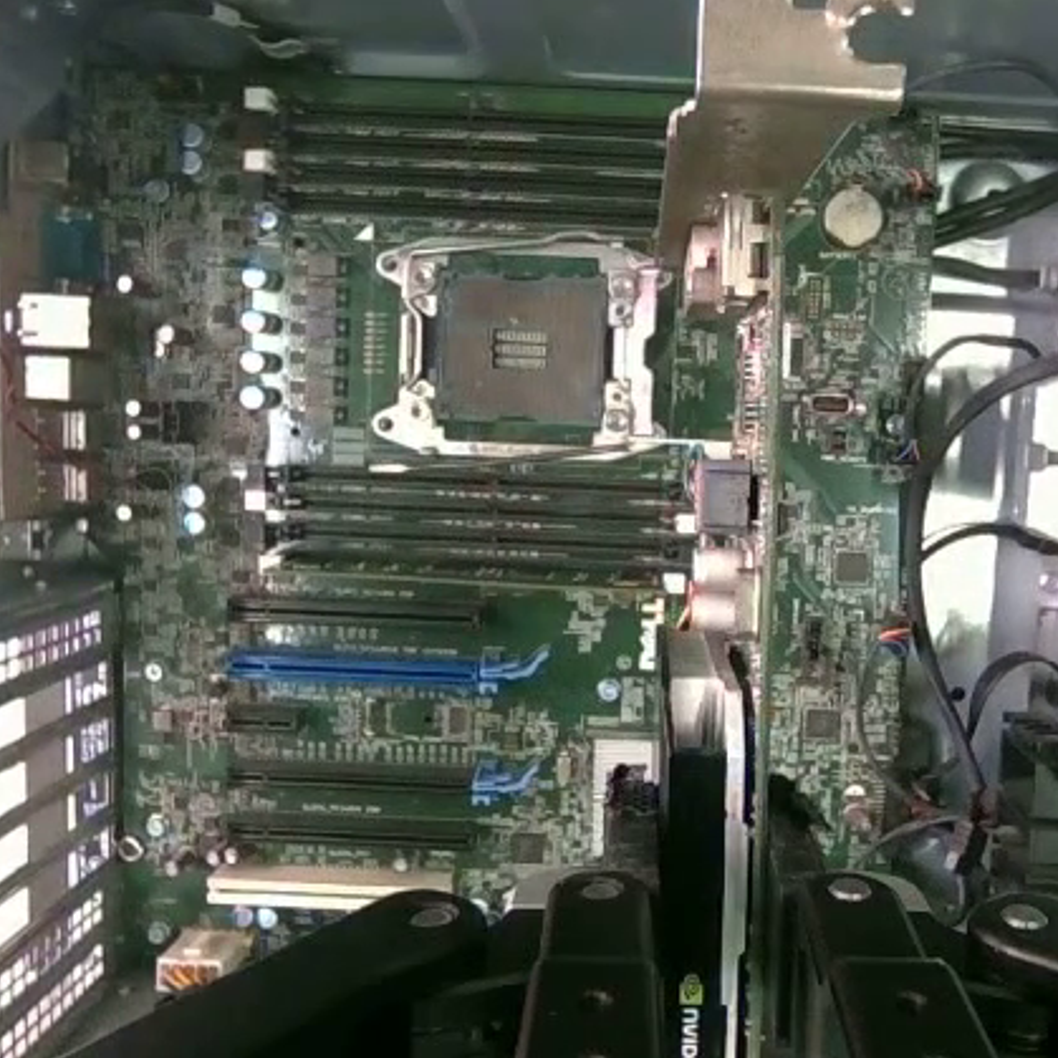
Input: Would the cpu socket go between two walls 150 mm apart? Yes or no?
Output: Yes.
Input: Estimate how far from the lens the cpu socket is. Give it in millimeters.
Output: 349 mm.
